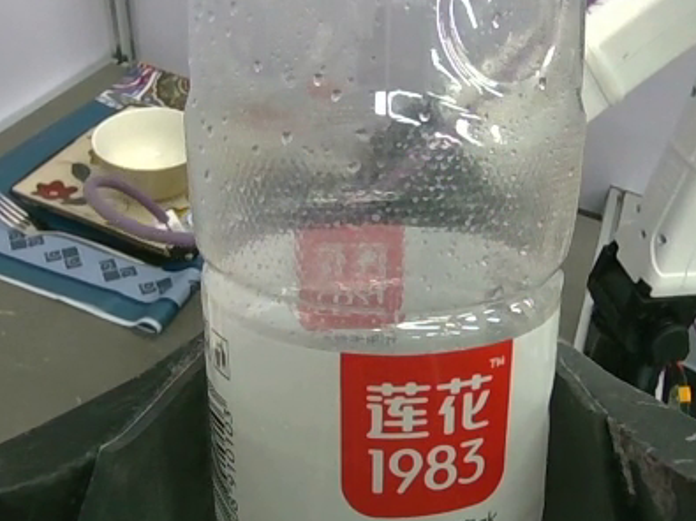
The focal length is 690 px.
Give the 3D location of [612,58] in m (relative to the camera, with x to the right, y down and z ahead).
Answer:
(0.144, -0.110, 0.366)

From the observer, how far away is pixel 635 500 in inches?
2.95

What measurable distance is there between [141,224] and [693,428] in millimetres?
673

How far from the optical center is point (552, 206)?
0.093 m

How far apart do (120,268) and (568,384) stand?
636 millimetres

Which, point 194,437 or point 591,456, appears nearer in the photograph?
point 591,456

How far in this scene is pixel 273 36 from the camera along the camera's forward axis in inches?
3.24

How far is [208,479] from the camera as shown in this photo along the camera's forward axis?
4.71 inches

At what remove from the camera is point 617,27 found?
35.8 cm

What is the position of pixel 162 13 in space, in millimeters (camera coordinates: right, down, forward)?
(-262, -351, 975)

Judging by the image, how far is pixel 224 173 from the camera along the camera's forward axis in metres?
0.090

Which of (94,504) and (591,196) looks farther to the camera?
(591,196)

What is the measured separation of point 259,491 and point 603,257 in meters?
0.524

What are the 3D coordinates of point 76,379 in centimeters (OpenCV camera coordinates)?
(-23.0, 10.1, 59.2)

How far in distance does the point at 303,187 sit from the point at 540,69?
0.034 metres

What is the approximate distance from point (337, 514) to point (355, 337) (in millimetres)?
26

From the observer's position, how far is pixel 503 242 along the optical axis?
87 millimetres

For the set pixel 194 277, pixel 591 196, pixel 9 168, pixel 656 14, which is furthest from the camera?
pixel 591 196

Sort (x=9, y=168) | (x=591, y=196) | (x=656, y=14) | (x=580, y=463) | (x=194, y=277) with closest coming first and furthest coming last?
(x=580, y=463)
(x=656, y=14)
(x=194, y=277)
(x=9, y=168)
(x=591, y=196)

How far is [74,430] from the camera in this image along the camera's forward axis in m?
0.090

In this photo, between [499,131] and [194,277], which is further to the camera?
[194,277]

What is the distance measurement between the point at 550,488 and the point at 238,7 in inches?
3.43

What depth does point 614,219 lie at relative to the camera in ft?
2.691
